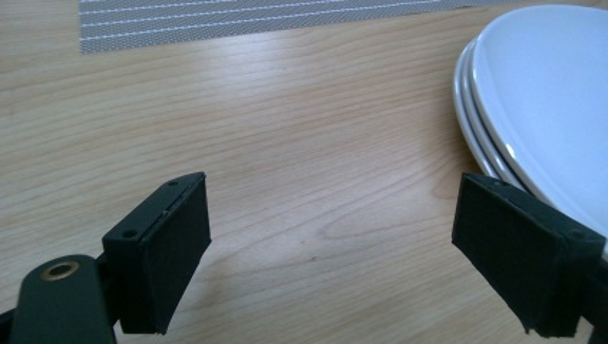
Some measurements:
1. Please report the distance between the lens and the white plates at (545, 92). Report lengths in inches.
The camera is 7.1 in from the white plates at (545, 92).
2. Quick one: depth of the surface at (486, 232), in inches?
3.2 in from the camera.
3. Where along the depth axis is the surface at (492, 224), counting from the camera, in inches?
It's roughly 3.1 in from the lens.
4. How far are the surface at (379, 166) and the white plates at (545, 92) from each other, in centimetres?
Estimated: 11.8 cm.
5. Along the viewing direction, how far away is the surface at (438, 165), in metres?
Roughly 0.157 m.
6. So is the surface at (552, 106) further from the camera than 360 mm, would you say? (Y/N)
N
